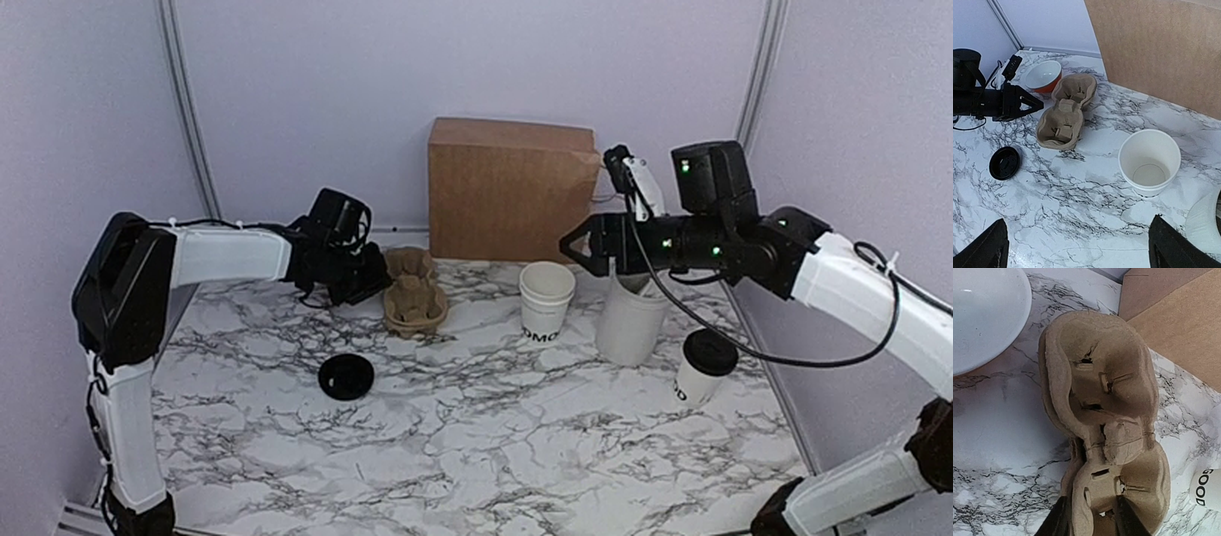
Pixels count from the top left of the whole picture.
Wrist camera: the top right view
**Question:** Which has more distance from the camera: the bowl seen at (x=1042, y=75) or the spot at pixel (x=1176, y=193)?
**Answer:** bowl seen at (x=1042, y=75)

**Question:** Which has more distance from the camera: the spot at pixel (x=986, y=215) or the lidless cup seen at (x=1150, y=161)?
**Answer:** spot at pixel (x=986, y=215)

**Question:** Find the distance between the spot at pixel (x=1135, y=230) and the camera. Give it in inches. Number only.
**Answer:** 12.8

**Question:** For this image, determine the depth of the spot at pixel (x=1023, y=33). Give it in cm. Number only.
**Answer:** 74.1

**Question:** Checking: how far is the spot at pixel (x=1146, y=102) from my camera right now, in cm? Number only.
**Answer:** 46.3

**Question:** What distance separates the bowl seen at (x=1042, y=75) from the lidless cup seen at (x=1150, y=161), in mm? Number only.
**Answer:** 414

